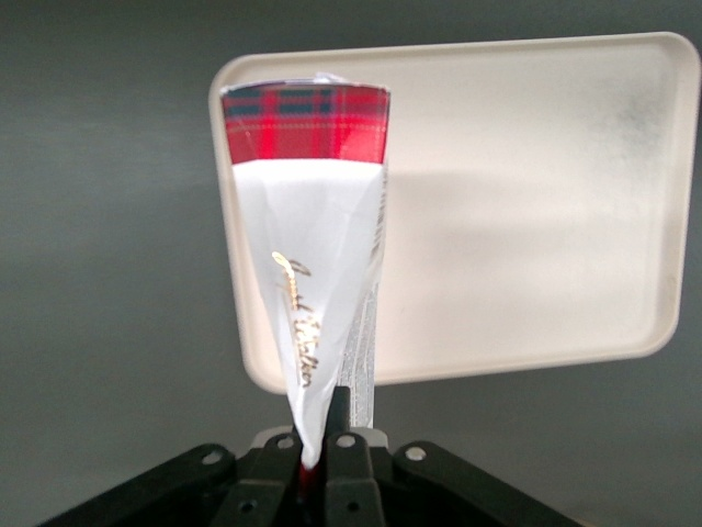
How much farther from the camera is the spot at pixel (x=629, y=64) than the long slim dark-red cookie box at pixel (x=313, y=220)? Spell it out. nine inches
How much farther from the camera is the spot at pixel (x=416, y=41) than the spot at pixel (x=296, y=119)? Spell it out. eight inches
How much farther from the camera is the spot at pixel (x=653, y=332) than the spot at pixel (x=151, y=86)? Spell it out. three inches
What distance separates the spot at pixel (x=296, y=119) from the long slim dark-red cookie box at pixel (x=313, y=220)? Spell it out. one inch
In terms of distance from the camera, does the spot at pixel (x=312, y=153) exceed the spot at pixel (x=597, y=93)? no
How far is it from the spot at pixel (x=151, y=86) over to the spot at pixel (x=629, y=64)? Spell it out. fifteen inches
